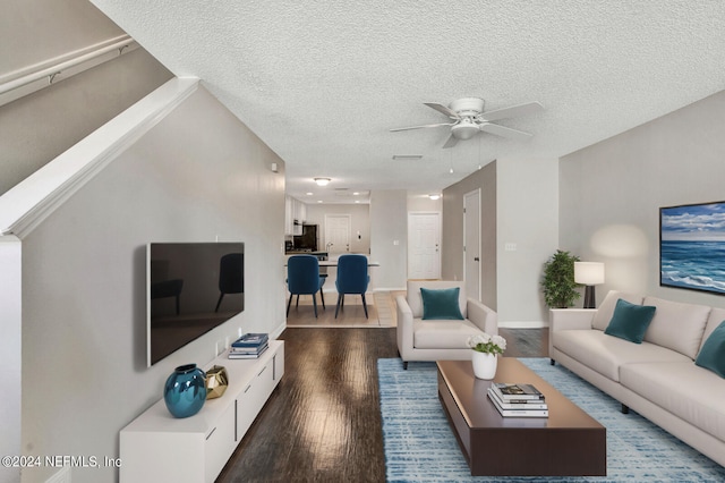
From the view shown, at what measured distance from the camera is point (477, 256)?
19.9ft

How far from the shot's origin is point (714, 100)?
9.43 ft

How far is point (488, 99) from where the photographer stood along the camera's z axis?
2.92 m

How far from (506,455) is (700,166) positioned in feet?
9.94

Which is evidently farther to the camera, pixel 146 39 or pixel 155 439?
pixel 146 39

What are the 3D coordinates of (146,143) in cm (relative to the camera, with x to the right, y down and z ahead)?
(-122, -55, 196)

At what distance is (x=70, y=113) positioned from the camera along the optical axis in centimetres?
242

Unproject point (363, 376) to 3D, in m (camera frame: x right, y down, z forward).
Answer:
(0.01, 1.31, 3.36)

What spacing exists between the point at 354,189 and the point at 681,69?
6.50 m

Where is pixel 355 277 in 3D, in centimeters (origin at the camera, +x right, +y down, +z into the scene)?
(-12, 60, 589)

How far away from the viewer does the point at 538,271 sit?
517 centimetres

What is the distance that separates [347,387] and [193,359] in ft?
4.39

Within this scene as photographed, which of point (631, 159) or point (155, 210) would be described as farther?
point (631, 159)

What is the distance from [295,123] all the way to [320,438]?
2810 mm

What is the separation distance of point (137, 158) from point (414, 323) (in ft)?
9.48

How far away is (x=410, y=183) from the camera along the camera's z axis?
749cm

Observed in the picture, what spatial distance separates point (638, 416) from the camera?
2590mm

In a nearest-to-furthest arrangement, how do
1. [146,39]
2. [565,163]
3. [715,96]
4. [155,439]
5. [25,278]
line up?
[25,278] < [155,439] < [146,39] < [715,96] < [565,163]

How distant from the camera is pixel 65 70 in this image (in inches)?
90.8

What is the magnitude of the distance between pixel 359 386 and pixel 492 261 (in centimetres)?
315

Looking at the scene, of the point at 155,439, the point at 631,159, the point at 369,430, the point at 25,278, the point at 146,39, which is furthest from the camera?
the point at 631,159

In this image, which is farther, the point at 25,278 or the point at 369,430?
the point at 369,430

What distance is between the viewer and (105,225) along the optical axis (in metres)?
1.66
